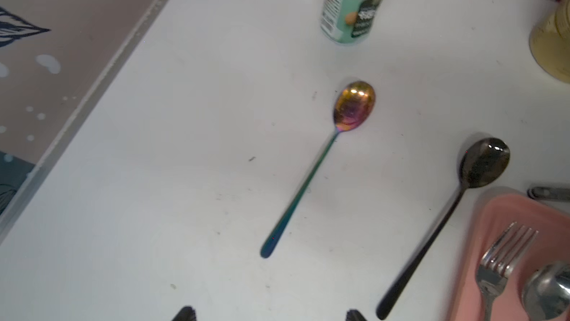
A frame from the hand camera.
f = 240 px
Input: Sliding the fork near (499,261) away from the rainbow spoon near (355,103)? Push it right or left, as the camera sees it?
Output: right
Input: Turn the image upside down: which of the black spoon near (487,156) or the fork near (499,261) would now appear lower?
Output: the black spoon
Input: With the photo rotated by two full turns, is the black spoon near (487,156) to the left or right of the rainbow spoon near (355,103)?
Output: right
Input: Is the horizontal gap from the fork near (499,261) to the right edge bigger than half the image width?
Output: no
